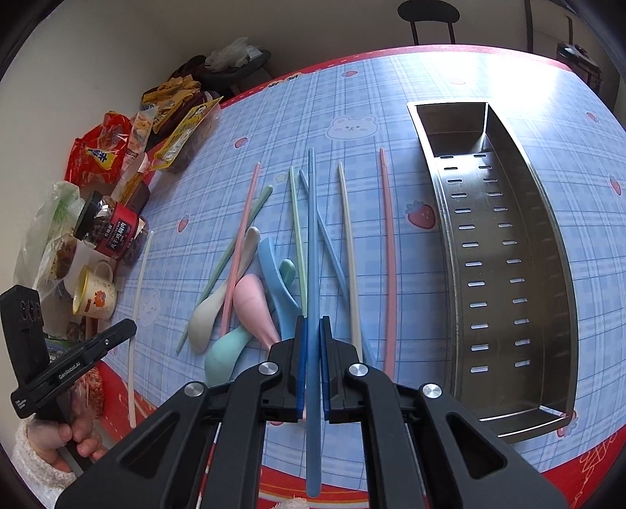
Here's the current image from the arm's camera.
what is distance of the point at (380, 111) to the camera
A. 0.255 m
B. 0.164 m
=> A. 0.255 m
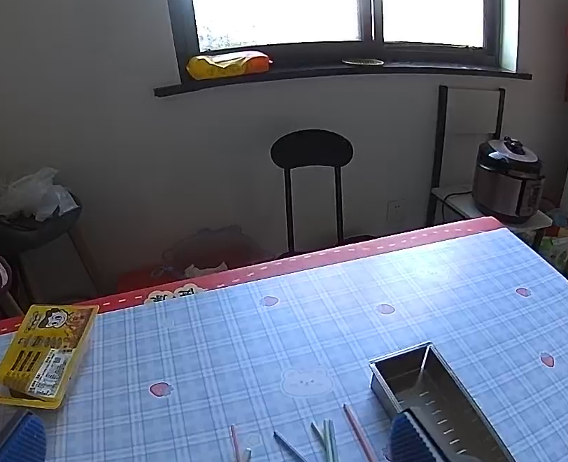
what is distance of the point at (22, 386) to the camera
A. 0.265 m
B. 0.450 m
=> B. 0.450 m
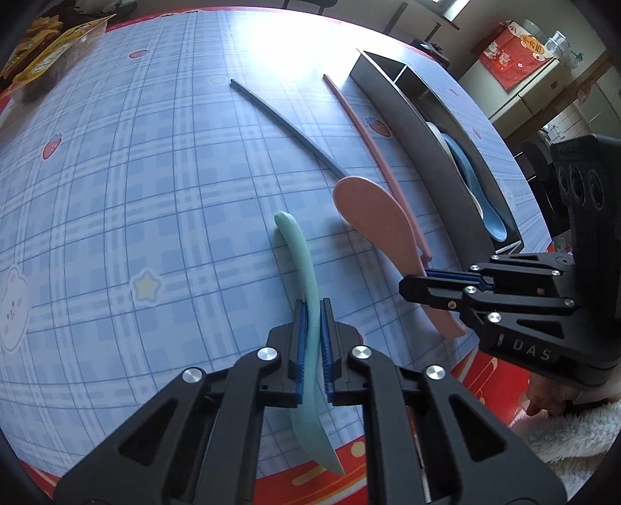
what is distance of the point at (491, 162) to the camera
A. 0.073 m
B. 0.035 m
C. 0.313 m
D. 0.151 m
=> C. 0.313 m
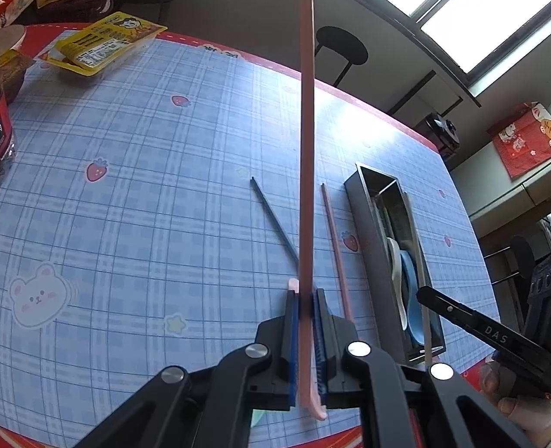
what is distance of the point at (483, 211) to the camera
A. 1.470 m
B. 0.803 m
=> A. 1.470 m
